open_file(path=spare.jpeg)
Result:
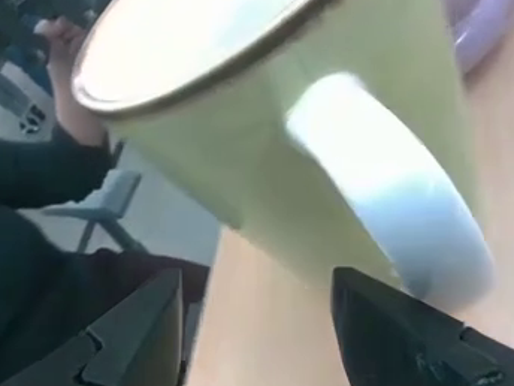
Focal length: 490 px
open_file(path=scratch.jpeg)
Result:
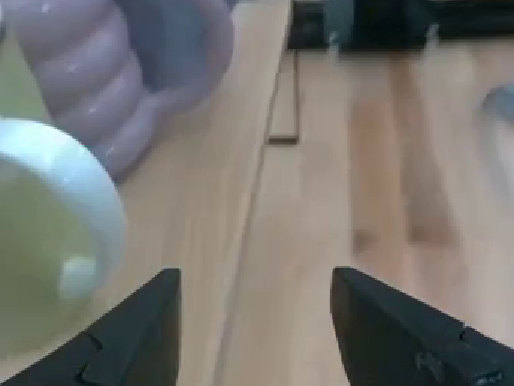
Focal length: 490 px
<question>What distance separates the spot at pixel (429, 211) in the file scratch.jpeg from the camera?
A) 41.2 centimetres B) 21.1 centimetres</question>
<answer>A)</answer>
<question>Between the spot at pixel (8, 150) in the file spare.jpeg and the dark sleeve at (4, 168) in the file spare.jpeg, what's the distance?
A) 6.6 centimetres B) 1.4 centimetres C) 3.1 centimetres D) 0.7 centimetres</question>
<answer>C)</answer>
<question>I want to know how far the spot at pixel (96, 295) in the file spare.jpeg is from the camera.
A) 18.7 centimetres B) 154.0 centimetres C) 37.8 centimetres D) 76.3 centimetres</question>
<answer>D)</answer>
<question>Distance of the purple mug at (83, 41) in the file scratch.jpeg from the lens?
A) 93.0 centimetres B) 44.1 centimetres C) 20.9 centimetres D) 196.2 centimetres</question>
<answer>C)</answer>
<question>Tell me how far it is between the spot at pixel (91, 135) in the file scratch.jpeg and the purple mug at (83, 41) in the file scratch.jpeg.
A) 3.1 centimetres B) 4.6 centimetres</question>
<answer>B)</answer>
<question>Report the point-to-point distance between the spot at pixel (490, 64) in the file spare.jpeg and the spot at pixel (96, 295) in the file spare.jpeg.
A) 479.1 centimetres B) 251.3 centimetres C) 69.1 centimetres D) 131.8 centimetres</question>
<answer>C)</answer>
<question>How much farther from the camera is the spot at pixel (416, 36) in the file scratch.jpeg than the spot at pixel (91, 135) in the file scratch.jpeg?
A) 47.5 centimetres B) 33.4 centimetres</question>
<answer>B)</answer>
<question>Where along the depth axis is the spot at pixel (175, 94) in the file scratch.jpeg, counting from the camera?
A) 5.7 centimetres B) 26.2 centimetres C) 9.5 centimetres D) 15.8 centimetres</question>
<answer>B)</answer>
